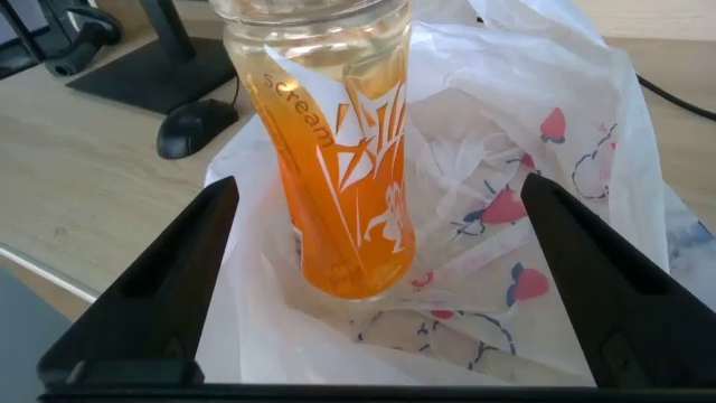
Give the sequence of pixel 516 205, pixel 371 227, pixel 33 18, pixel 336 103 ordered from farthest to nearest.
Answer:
pixel 33 18
pixel 516 205
pixel 371 227
pixel 336 103

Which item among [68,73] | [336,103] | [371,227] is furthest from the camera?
[68,73]

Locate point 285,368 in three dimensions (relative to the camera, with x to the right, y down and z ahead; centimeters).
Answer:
(-3.2, 7.5, 16.3)

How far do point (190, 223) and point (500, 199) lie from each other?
190 millimetres

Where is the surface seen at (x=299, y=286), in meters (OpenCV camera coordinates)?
(-0.030, 0.044, 0.188)

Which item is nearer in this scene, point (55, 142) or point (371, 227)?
point (371, 227)

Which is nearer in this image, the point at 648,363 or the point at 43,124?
the point at 648,363

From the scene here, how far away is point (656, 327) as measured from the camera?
69 mm

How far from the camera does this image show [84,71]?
51.8 cm

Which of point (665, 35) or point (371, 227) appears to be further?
point (665, 35)

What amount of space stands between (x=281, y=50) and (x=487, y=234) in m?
0.16

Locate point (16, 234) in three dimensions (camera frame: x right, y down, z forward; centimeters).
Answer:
(-25.8, 2.5, 27.4)

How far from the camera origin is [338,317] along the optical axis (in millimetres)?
187

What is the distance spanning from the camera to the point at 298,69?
0.351 feet

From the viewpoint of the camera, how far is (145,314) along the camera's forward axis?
0.231 ft

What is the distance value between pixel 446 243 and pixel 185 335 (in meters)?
0.16

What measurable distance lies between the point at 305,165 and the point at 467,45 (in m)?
0.16

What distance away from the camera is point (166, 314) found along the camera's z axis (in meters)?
0.07

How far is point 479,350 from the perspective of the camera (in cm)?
16.9

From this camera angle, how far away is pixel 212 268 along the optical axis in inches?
3.89

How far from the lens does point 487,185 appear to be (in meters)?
0.24

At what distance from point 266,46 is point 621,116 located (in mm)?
182

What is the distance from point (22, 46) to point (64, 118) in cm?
62.1
